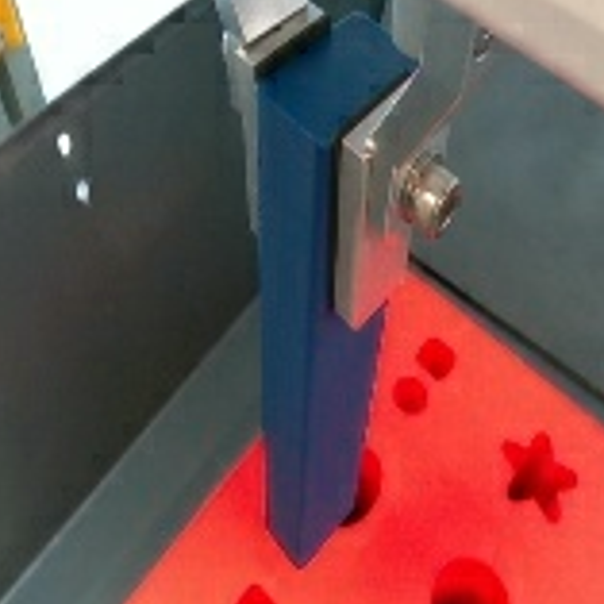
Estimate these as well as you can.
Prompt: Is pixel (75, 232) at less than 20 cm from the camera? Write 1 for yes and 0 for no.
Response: 0

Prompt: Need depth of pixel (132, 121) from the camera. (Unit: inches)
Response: ~12.3 in

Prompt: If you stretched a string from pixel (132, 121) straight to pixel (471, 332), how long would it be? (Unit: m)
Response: ~0.203 m

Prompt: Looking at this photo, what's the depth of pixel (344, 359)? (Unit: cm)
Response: ~16.9 cm

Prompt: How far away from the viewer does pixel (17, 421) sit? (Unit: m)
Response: ~0.296 m

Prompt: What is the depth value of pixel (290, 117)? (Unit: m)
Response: ~0.121 m

